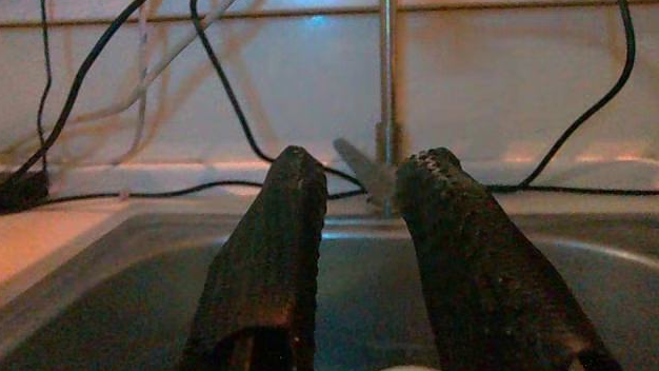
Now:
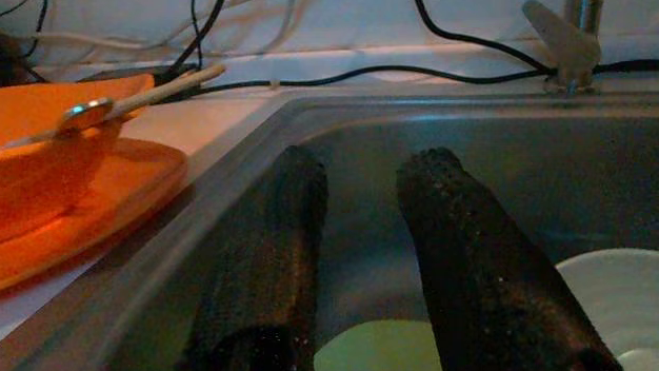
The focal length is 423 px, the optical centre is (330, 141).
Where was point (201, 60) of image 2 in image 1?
[46, 169]
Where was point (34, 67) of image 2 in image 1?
out of view
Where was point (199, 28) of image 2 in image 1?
[44, 140]
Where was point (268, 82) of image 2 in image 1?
[118, 193]
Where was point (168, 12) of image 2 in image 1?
[17, 120]
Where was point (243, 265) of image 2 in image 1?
on the gripper
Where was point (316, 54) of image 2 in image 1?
[168, 166]
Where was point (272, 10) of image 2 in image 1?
[125, 124]
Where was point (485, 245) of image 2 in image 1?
on the gripper
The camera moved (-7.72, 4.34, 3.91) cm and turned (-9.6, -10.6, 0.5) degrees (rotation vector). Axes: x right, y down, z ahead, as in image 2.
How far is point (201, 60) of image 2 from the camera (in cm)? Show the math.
Match in image 1: (46, 169)
Lens distortion: small
With the camera's turn undone = (46, 169) rotated by (9.6, 10.6, -0.5) degrees = (148, 100)
Shift in x = 148 - 201 = -53 px
Pixels from centre = 148 - 330 = -182 px
Depth = (focal length × move right - pixels from centre × move ahead) / shift = (423 × (-7.72) - (-182) × 3.91) / (-53) = (-3265.56 - (-711.62)) / (-53) = -2553.94 / (-53) = 48.2 cm
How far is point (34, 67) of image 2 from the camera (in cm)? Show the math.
Match in image 1: out of view, so can't triangulate
Depth by eye ≈ 55.9 cm
